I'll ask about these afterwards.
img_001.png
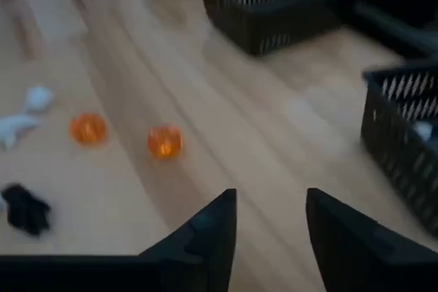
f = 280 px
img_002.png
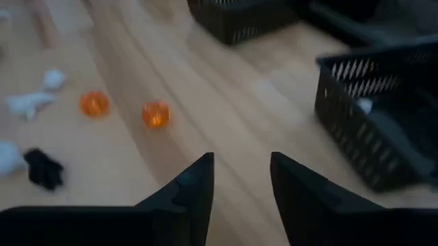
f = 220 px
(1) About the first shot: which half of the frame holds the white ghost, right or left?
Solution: left
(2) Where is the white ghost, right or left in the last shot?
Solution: left
